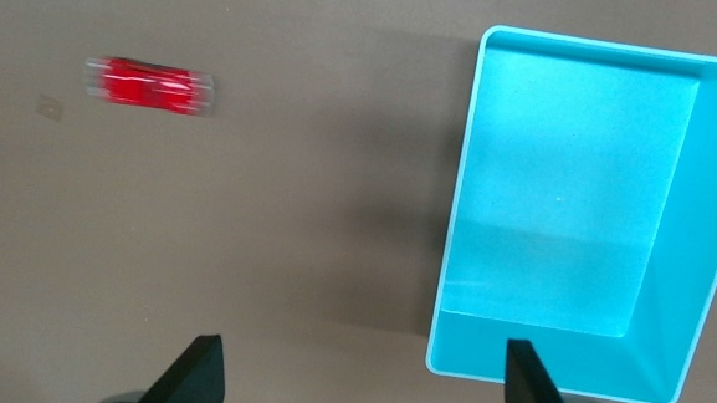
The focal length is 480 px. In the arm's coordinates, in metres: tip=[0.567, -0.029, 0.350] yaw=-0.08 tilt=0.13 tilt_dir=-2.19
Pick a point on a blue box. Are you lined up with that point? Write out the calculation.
Blue box: at (611, 154)
Spot straight below the gripper: (408, 158)
Offset right in the image ~ 0.213 m
Offset up in the image ~ 0.002 m
Image right, in the arm's axes = (cos(yaw), sin(yaw)) = (cos(-0.08), sin(-0.08)) = (0.997, -0.080)
Image up, in the arm's axes = (-sin(yaw), cos(yaw)) = (0.080, 0.997)
Move = offset right * image right + offset up * image up = 0.213 * (0.997, -0.080) + 0.002 * (0.080, 0.997) = (0.213, -0.015) m
New position = tip + move = (0.567, -0.029) + (0.213, -0.015) = (0.780, -0.044) m
Length of the move = sqrt(0.213**2 + (-0.015)**2) = 0.214 m
Lined up (within 0.02 m)? 0.214 >= 0.02, so no
